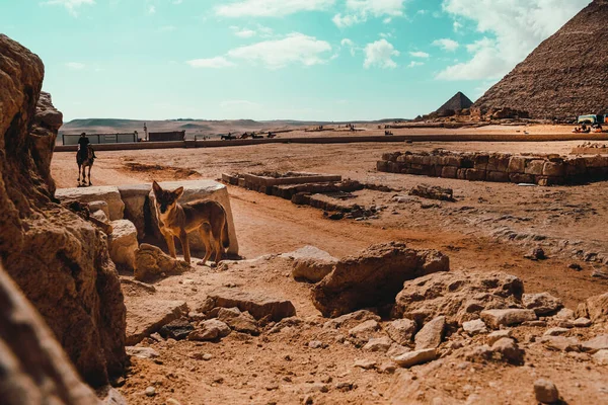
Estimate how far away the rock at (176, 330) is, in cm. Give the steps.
Endpoints: (162, 337), (191, 322)
True size ≈ 29.7 cm
Apparent size = √((191 - 162)² + (337 - 322)²) = 33 px
Focal length ≈ 530 px
Depth = focal length · true size / apparent size = 530 · 29.7 / 33 = 477.0 cm
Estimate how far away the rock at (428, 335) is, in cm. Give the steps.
Endpoints: (435, 317), (434, 348)
True size ≈ 25.4 cm
Apparent size = √((435 - 434)² + (348 - 317)²) = 31 px
Depth = focal length · true size / apparent size = 530 · 25.4 / 31 = 434.3 cm
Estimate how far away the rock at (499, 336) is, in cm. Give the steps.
Endpoints: (486, 341), (510, 331)
True size ≈ 19.2 cm
Apparent size = √((510 - 486)² + (341 - 331)²) = 26 px
Depth = focal length · true size / apparent size = 530 · 19.2 / 26 = 391.4 cm
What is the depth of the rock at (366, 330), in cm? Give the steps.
Endpoints: (350, 337), (377, 321)
True size ≈ 28.9 cm
Apparent size = √((377 - 350)² + (337 - 321)²) = 31 px
Depth = focal length · true size / apparent size = 530 · 28.9 / 31 = 494.1 cm
